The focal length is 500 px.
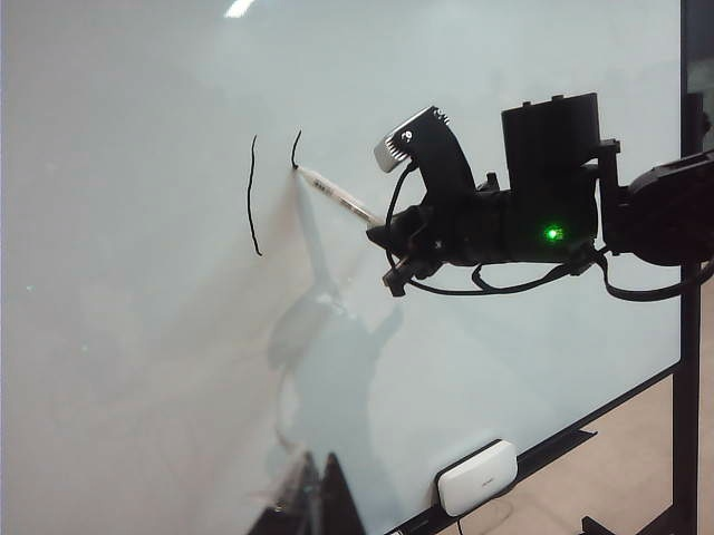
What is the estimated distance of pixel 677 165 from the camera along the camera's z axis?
0.336m

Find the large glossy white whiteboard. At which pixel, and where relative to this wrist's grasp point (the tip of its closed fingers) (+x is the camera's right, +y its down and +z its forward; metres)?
(134, 368), offset (-0.212, 0.057, 0.390)

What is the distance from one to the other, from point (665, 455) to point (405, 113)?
160.4cm

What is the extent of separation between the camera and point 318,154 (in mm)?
536

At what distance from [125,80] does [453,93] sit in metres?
0.354

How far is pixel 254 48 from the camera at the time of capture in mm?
487

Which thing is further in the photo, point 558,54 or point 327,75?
point 558,54

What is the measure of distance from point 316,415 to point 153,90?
379 mm

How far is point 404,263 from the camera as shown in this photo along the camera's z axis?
0.410 meters

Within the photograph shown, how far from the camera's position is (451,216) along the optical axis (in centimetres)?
40.9

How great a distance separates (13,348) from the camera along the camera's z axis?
43.5cm

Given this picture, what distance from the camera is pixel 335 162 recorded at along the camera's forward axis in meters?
0.546

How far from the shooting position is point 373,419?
0.626m

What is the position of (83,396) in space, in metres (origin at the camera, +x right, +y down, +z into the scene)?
(-0.260, 0.117, 0.467)

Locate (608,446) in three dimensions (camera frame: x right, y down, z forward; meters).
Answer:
(0.818, 0.601, 1.722)

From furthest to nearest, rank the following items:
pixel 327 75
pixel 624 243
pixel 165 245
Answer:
pixel 327 75 > pixel 165 245 > pixel 624 243

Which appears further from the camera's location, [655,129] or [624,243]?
[655,129]

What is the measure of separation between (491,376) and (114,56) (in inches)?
22.96
